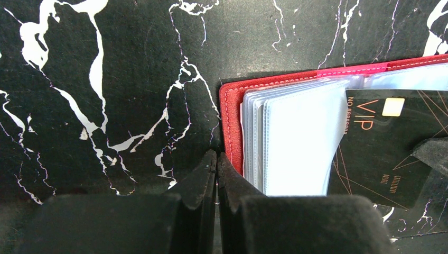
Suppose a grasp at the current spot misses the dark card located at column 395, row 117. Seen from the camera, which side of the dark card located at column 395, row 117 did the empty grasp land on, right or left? Left
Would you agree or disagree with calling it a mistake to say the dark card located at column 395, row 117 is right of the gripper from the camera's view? Disagree
